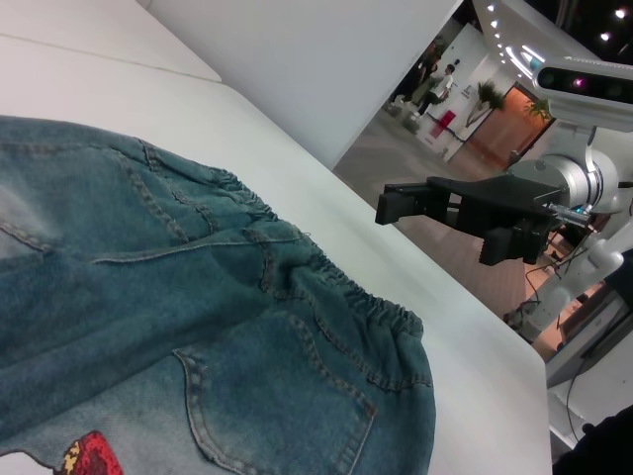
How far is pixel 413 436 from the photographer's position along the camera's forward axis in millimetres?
401

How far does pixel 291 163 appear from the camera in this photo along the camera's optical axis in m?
0.78

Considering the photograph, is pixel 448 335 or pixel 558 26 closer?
pixel 448 335

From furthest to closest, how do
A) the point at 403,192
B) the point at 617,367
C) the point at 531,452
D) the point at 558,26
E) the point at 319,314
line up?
the point at 558,26 → the point at 617,367 → the point at 531,452 → the point at 319,314 → the point at 403,192

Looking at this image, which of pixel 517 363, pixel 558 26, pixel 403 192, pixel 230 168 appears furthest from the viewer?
pixel 558 26

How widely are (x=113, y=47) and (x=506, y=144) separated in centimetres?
569.3

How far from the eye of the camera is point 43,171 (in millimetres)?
387

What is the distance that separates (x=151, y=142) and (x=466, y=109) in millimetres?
5475

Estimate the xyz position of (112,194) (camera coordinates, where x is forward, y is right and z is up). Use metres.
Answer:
(0.417, -0.136, 0.032)

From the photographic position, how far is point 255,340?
1.242 feet

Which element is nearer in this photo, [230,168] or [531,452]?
[531,452]

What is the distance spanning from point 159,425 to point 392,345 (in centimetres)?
24.5

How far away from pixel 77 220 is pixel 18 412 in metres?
0.16

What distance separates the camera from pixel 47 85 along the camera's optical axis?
0.50 meters

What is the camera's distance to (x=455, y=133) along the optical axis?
570.9cm

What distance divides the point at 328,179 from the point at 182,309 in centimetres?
50.9

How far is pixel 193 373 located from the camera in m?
0.32

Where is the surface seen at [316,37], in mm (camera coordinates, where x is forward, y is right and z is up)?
(876, 10, 296)

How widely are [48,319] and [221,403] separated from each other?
0.321 ft

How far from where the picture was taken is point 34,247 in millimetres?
326

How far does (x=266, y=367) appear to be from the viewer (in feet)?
1.21

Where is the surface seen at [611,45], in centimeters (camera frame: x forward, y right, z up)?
(546.4, 271.0, 176.5)
